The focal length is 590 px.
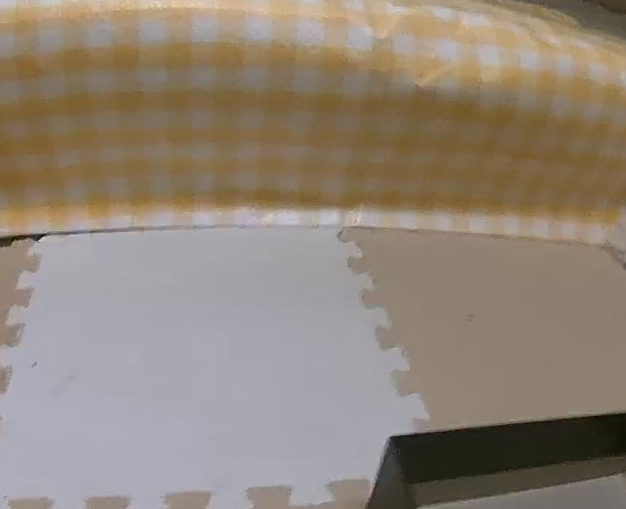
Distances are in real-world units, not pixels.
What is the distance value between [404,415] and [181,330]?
175 millimetres

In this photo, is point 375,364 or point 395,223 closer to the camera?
point 375,364

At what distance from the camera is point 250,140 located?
19.72 inches

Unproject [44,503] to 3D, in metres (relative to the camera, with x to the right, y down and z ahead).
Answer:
(-0.156, 0.136, 0.289)

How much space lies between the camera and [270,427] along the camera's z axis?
359mm

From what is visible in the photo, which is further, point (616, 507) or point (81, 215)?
point (81, 215)

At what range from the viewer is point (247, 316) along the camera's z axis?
450 mm

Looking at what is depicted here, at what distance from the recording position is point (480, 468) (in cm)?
30.6

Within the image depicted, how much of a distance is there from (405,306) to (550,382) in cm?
13.4

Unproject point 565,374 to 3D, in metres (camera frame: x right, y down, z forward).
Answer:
(0.204, 0.090, 0.435)

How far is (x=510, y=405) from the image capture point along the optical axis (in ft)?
1.315

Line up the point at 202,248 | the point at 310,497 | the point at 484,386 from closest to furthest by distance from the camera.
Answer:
1. the point at 310,497
2. the point at 484,386
3. the point at 202,248

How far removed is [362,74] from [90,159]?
240mm

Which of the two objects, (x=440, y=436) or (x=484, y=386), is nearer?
(x=440, y=436)

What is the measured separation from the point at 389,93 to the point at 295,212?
0.153 meters

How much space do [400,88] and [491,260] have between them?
198mm

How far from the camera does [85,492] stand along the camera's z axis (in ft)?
0.984

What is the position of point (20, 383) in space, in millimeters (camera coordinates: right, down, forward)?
(-204, 81, 364)

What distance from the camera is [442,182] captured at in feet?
1.866

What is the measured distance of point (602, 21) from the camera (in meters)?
1.450

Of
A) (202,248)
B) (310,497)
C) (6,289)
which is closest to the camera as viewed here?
(310,497)

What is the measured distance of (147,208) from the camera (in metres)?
0.539

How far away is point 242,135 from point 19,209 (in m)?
0.225
